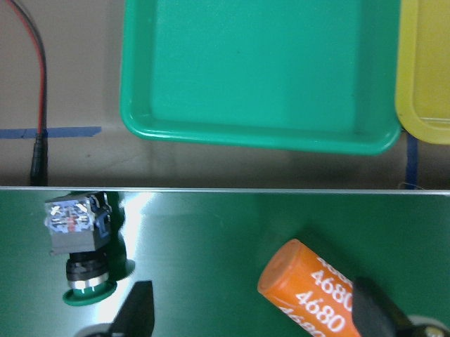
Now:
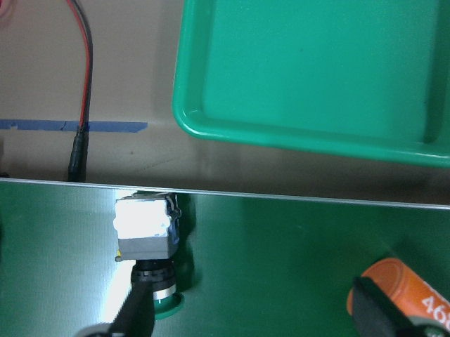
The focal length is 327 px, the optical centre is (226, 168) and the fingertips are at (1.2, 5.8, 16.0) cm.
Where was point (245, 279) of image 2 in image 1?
[170, 265]
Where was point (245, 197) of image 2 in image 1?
[168, 192]
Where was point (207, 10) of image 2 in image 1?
[148, 18]
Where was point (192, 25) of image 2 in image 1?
[133, 33]
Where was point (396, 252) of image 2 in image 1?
[304, 234]
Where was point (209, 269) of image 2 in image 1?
[138, 257]
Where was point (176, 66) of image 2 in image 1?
[121, 72]
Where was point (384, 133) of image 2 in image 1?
[313, 126]
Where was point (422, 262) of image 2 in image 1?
[323, 241]
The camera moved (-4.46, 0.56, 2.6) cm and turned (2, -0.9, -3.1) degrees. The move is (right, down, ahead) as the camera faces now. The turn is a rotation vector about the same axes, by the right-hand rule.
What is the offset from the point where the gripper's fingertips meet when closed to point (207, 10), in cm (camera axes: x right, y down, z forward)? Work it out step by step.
Match in image 1: (148, 18)
Lens distortion: small
Without the rotation = (148, 18) rotated by (-2, 0.9, 3.1) degrees = (162, 28)
Shift in x = 162 - 207 = -45 px
Pixels from centre = 162 - 226 = -64 px
Depth = (focal length × move right - pixels from centre × move ahead) / shift = (327 × (-4.46) - (-64) × 2.6) / (-45) = (-1458.42 - (-166.4)) / (-45) = -1292.02 / (-45) = 28.7 cm
Right of the camera = (x - centre x) × depth / focal length = (207 - 226) × 28.7 / 327 = -1.7 cm
Down from the camera = (y - centre y) × depth / focal length = (10 - 168) × 28.7 / 327 = -13.9 cm
From the fingertips = (right, down, depth) - fingertips = (-1.7, -13.9, 28.7) - (1.2, 5.8, 16.0) = (-2.9, -19.7, 12.7) cm
Between the fingers? no
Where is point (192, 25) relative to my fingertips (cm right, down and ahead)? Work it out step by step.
Match in image 1: (133, 33)
Lens distortion: small
Without the rotation = (133, 33) rotated by (-2, 0.9, 3.1) degrees = (147, 42)
Shift in x = 147 - 192 = -45 px
Pixels from centre = 147 - 226 = -79 px
Depth = (focal length × move right - pixels from centre × move ahead) / shift = (327 × (-4.46) - (-79) × 2.6) / (-45) = (-1458.42 - (-205.4)) / (-45) = -1253.02 / (-45) = 27.8 cm
Right of the camera = (x - centre x) × depth / focal length = (192 - 226) × 27.8 / 327 = -2.9 cm
Down from the camera = (y - centre y) × depth / focal length = (25 - 168) × 27.8 / 327 = -12.2 cm
From the fingertips = (right, down, depth) - fingertips = (-2.9, -12.2, 27.8) - (1.2, 5.8, 16.0) = (-4.1, -18.0, 11.8) cm
Between the fingers? no
